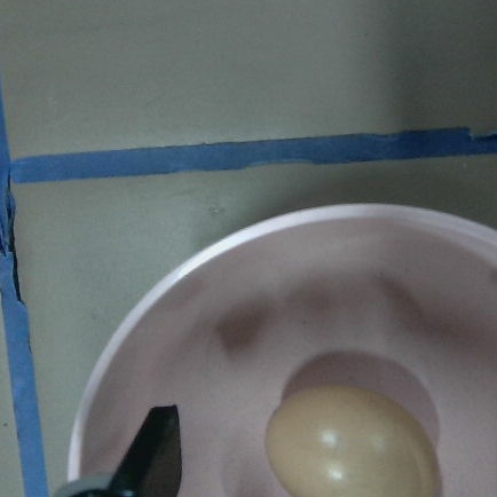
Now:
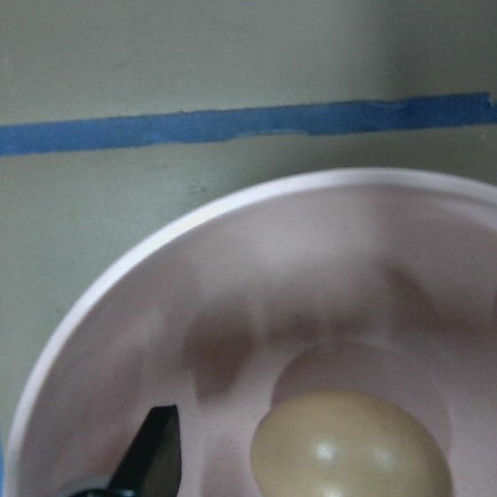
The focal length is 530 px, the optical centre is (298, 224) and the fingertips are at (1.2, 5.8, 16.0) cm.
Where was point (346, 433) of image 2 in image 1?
[346, 422]
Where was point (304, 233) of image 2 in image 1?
[311, 253]
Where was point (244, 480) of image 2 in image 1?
[258, 469]
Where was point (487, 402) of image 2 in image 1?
[469, 397]
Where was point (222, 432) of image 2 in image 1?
[239, 425]
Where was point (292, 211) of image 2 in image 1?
[302, 236]
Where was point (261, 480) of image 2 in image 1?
[275, 468]
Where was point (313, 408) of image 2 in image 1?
[317, 402]
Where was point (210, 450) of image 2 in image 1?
[228, 441]
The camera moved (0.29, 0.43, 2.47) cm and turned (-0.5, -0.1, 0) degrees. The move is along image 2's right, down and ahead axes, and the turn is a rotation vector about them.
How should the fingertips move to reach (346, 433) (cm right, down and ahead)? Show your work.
Same point in image 1: (346, 422)
Lens distortion: small, but the shift is too small to rely on once the turn is undone
Estimated depth ≈ 14.3 cm
Right of the camera = (x − centre x) × depth / focal length = (346 − 298) × 14.3 / 530 = 1.3 cm
Down from the camera = (y − centre y) × depth / focal length = (433 − 224) × 14.3 / 530 = 5.6 cm
Offset = (right, down, depth) − fingertips = (1.3, 5.6, 14.3) − (1.2, 5.8, 16.0) = (0.1, -0.2, -1.7) cm
Between the fingers? yes
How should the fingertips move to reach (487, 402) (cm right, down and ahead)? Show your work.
Same point in image 1: (469, 397)
Lens distortion: small
Without the rotation = (469, 397) rotated by (0.5, 0.1, 0) degrees = (470, 392)
Disparity in x = 470 − 487 = -17 px
Pixels from centre = 470 − 298 = 172 px
Depth = (focal length × move right − pixels from centre × move ahead) / disparity = (530 × 0.29 − 172 × 2.47) / (-17) = (153.7 − 424.84) / (-17) = -271.14 / (-17) = 15.9 cm
Right of the camera = (x − centre x) × depth / focal length = (487 − 298) × 15.9 / 530 = 5.7 cm
Down from the camera = (y − centre y) × depth / focal length = (402 − 224) × 15.9 / 530 = 5.3 cm
Offset = (right, down, depth) − fingertips = (5.7, 5.3, 15.9) − (1.2, 5.8, 16.0) = (4.5, -0.5, -0.1) cm
Between the fingers? maybe
